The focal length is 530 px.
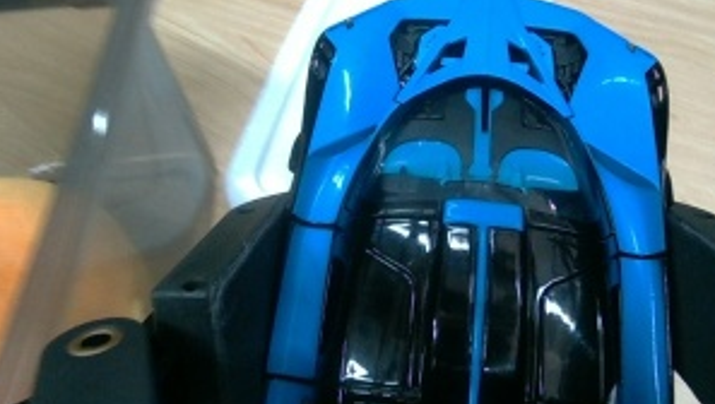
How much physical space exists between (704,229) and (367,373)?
0.056 meters

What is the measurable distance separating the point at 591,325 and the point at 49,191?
0.726 ft

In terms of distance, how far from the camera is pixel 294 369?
78 millimetres

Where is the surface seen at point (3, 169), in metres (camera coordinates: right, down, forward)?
(-0.218, -0.020, 0.348)

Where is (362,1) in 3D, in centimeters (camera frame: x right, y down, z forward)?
(0.5, -14.7, 38.5)

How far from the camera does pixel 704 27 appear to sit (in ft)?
1.077

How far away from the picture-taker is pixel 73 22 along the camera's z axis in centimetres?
27.3

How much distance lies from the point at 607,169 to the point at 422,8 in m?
0.043

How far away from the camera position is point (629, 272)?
3.00 inches

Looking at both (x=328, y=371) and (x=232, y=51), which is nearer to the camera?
(x=328, y=371)

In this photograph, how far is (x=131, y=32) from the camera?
7.97 inches

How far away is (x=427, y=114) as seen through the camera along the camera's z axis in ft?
0.292

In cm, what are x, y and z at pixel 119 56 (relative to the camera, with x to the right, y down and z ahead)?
(-8.4, -5.2, 19.6)

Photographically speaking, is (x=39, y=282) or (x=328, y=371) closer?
(x=328, y=371)

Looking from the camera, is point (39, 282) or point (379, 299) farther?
point (39, 282)

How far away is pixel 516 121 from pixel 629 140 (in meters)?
0.019

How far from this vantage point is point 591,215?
0.081 m

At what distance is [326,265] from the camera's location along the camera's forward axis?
3.23 inches

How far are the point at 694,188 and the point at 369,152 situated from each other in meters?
0.259

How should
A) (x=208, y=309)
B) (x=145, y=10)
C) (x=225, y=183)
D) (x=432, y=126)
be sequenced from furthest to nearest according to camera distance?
1. (x=225, y=183)
2. (x=145, y=10)
3. (x=432, y=126)
4. (x=208, y=309)

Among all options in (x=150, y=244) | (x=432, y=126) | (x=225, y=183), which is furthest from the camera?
(x=225, y=183)

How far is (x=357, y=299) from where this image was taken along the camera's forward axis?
83 millimetres

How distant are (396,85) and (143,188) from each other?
19.5cm
